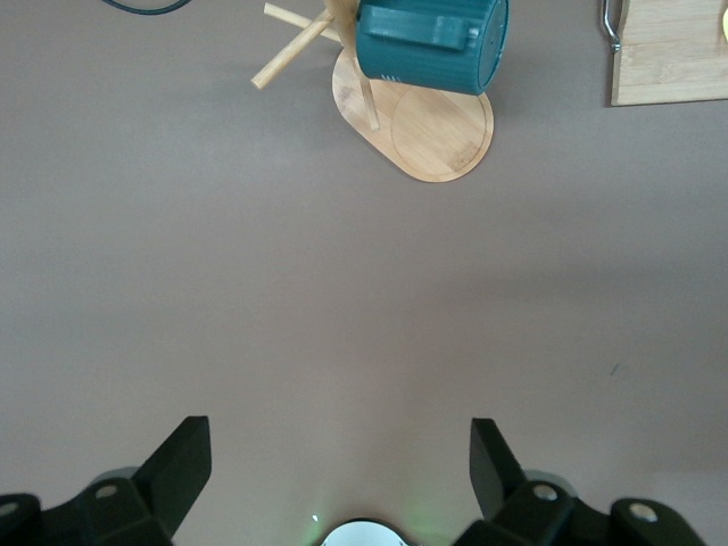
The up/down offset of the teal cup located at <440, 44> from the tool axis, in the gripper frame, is 21 cm up.
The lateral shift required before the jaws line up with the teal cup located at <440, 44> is 6 cm right.
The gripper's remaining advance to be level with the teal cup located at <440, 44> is 16 cm.
